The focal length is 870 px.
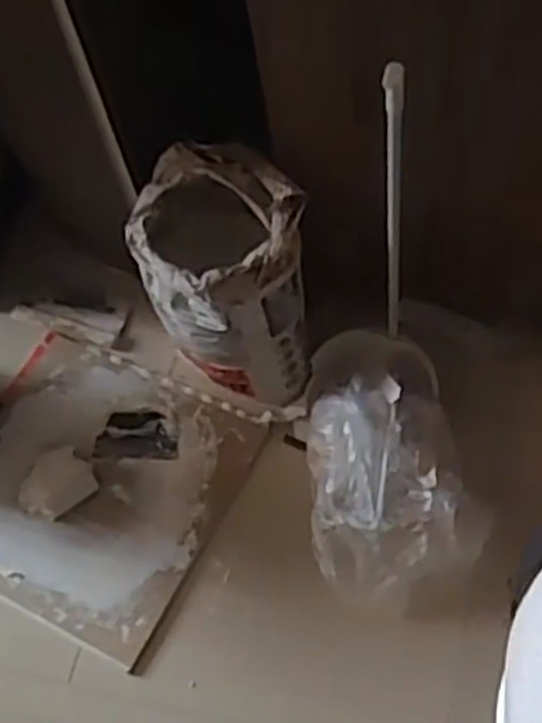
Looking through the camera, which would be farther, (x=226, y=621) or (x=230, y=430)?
(x=230, y=430)

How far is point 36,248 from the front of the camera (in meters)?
1.631

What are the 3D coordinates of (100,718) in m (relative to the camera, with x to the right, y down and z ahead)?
(-0.260, 0.545, 1.318)

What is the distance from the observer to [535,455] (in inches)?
52.46

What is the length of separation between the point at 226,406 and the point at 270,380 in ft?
0.309

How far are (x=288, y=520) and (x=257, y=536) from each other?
0.186ft

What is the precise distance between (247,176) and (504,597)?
2.414 ft

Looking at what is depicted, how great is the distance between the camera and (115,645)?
4.468ft

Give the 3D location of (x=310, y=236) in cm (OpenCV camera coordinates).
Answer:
(6.7, -19.8, 145.4)

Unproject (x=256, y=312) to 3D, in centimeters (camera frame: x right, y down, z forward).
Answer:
(-1.8, -6.7, 130.8)

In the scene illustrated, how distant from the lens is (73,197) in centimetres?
160.5

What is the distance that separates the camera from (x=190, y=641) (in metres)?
1.359

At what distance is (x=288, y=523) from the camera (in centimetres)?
142.6

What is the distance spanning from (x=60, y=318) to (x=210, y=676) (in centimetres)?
69.6

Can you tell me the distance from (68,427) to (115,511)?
0.166 meters

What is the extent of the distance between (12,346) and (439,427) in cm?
77.7

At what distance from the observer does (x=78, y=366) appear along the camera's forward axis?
159.4cm

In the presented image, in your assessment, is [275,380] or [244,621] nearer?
[244,621]

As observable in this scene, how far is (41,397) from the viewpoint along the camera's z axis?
1576mm

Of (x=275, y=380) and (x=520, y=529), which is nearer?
(x=520, y=529)

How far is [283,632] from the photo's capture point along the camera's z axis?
1358 millimetres
